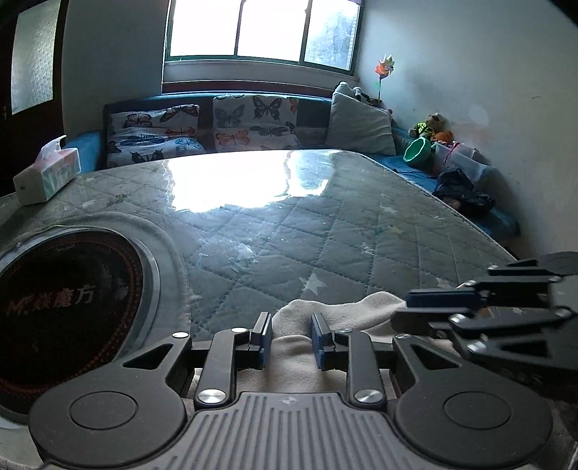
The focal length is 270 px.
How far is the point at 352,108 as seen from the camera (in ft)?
6.127

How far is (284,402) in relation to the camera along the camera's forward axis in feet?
0.192

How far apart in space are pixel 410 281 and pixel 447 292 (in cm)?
9.7

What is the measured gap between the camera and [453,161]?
1514 millimetres

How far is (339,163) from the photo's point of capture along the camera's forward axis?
532 millimetres

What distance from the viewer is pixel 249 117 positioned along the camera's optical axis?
5.288 ft

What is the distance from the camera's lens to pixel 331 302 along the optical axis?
21.7 centimetres

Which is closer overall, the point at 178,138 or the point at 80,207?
the point at 80,207

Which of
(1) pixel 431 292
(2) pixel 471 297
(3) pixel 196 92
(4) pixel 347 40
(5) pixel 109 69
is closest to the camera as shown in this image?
(2) pixel 471 297

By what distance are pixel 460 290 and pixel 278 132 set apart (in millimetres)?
1805

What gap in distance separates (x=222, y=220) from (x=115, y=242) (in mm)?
126

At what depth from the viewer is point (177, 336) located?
0.315 ft

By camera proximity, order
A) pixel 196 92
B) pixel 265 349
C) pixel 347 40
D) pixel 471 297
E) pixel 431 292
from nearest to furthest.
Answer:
pixel 265 349 → pixel 471 297 → pixel 431 292 → pixel 196 92 → pixel 347 40

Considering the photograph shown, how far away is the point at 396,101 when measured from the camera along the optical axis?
84.43 inches

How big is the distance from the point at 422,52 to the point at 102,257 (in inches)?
105.60

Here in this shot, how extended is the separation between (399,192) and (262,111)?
151.3 centimetres

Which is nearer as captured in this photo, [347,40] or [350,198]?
[350,198]

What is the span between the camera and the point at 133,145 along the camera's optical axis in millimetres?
1258

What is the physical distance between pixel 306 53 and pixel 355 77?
0.633 metres

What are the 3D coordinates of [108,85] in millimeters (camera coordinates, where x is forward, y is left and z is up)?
(1225, 1237, 1144)

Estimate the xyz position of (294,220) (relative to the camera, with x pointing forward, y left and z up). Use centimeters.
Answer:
(31.7, -0.4, 4.0)

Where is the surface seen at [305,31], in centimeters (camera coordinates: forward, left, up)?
(210.1, -15.5, 233.1)

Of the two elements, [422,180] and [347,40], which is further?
[347,40]
